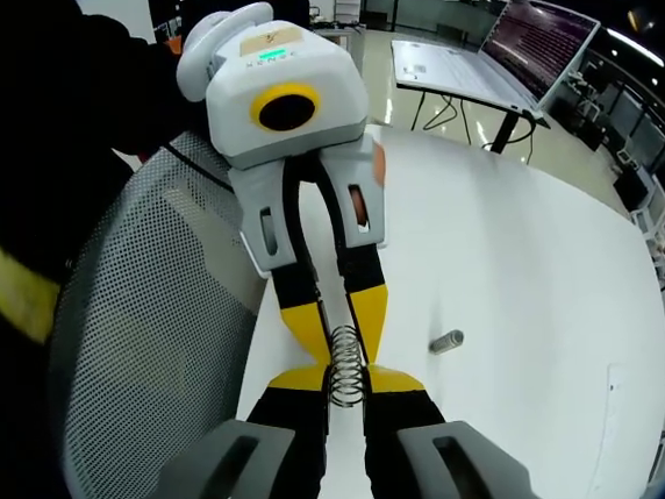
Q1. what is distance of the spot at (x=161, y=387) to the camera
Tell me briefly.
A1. Roughly 16cm.

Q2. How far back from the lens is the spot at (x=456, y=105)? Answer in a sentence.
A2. The depth is 183cm.

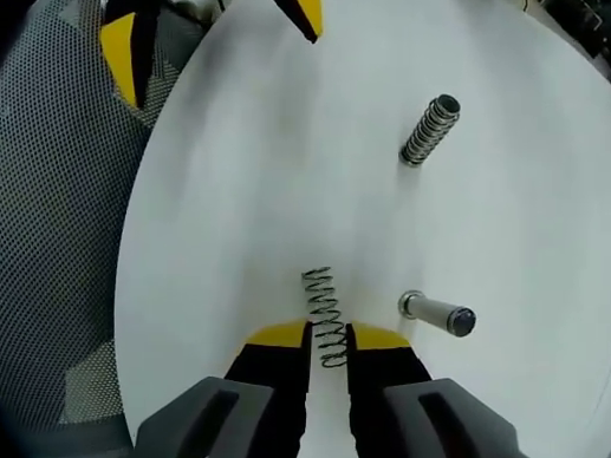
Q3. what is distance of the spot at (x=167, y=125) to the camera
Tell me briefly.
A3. Roughly 16cm.

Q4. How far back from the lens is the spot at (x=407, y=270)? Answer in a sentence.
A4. The depth is 13cm.

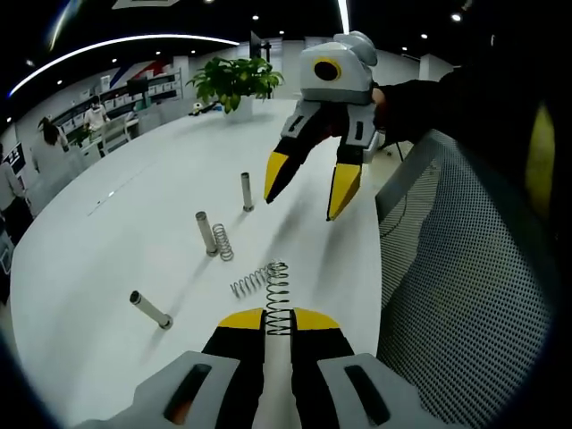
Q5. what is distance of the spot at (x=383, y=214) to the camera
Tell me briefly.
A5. Roughly 28cm.

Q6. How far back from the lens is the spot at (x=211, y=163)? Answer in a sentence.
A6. The depth is 41cm.

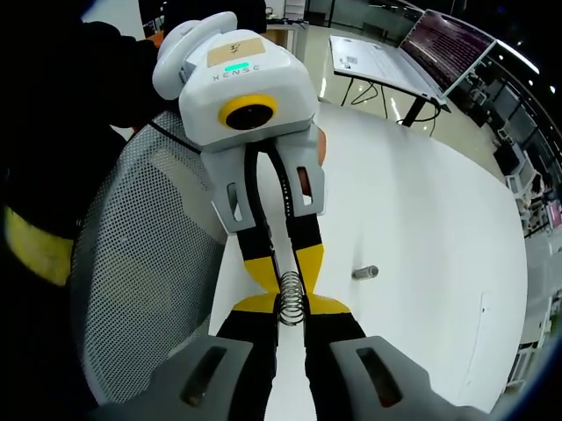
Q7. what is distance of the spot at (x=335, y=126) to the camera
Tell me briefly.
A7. Roughly 37cm.

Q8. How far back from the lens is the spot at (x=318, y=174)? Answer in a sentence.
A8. The depth is 12cm.

